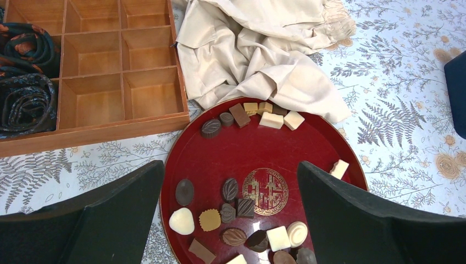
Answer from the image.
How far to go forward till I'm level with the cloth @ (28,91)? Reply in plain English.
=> 0.172 meters from the fingertips.
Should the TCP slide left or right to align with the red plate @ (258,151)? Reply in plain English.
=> From what I can see, right.
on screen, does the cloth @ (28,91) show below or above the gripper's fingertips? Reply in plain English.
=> In the picture, the cloth @ (28,91) is above the gripper's fingertips.
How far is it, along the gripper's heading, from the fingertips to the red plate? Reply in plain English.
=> Roughly 0.139 meters ahead of the tips.
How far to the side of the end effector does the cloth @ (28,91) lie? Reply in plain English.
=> Best guess: 0.284 meters to the left.
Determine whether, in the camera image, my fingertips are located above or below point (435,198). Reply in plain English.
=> In the camera image, the fingertips are above point (435,198).
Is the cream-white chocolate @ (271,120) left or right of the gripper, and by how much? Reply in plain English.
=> Approximately 0.061 meters to the right.
